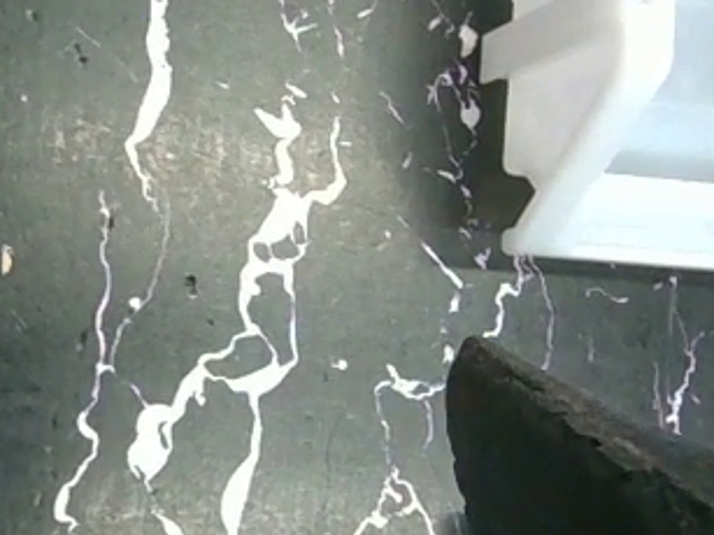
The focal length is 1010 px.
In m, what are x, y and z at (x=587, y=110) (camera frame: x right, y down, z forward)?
(0.052, -0.036, 0.245)

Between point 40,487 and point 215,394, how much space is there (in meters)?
0.054

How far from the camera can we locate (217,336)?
0.917 ft

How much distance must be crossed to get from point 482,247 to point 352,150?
4.8 centimetres

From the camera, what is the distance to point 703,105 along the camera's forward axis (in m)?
0.326

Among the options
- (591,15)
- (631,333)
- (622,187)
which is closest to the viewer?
(591,15)

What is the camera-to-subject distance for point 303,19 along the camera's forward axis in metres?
0.288

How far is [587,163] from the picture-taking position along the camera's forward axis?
25.4 cm

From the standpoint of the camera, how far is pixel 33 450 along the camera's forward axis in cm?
26.3

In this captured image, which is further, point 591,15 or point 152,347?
point 152,347

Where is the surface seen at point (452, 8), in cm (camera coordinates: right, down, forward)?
(2.7, -7.6, 30.3)

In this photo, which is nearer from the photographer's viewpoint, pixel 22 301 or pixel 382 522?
pixel 22 301

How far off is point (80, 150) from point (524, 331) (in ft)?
0.457

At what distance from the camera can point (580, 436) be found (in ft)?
0.362

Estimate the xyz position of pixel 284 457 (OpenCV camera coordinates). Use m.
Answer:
(-0.021, 0.053, 0.285)

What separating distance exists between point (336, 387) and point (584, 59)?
11.0cm

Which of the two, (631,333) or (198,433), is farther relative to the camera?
(631,333)

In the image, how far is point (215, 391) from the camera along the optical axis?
279mm

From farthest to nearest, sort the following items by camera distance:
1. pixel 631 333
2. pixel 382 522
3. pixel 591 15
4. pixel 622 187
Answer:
pixel 631 333
pixel 382 522
pixel 622 187
pixel 591 15

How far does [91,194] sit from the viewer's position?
0.268 meters

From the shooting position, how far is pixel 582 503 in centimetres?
10.9

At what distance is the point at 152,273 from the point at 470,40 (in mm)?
116

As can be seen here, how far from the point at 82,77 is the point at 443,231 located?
0.112 meters
